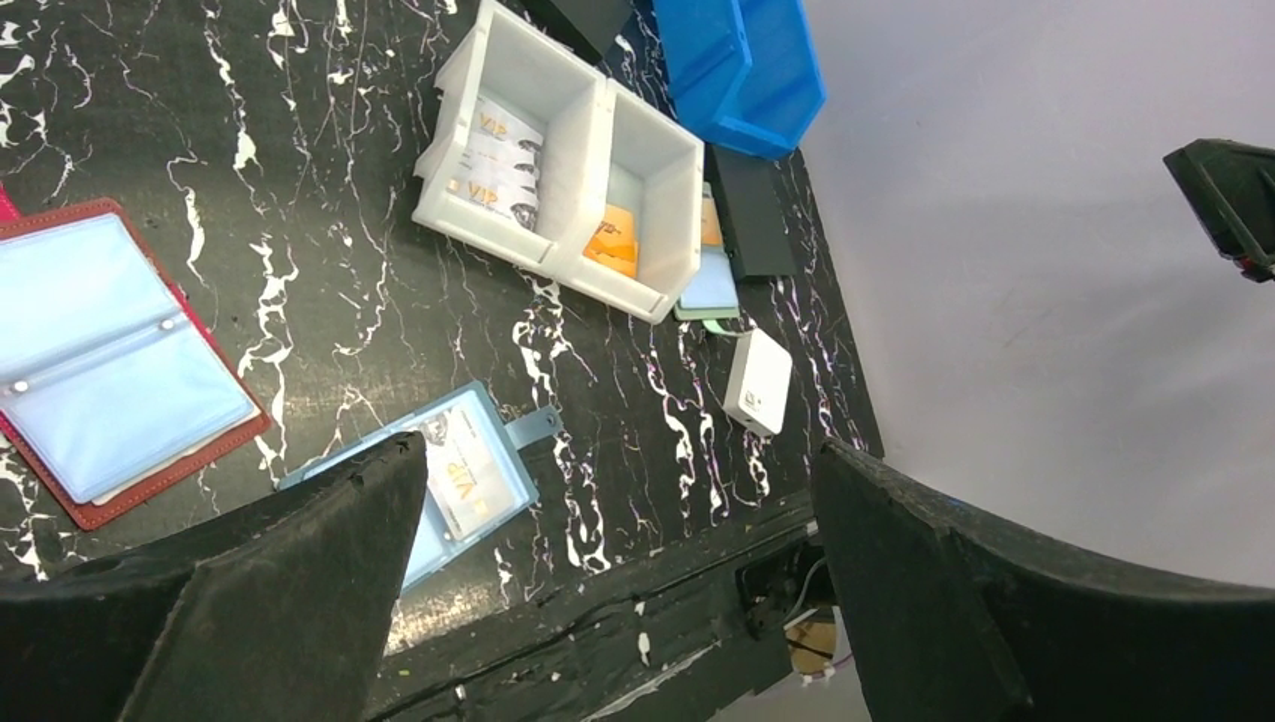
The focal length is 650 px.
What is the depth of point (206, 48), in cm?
42.9
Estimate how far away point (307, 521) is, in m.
0.093
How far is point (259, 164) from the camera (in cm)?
43.4
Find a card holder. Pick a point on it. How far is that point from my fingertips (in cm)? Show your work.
Where the fingertips would meet: at (615, 444), depth ≈ 14.9 cm
Card holder: at (95, 406), depth ≈ 34.1 cm
Ahead = object depth - fingertip depth = 34.1 - 14.9 = 19.2 cm
Right of the fingertips ≈ -27.9 cm
Down from the fingertips ≈ 0.3 cm
Total distance = √(ahead² + right² + down²) = √(19.2² + (-27.9)² + 0.3²) = 33.9 cm
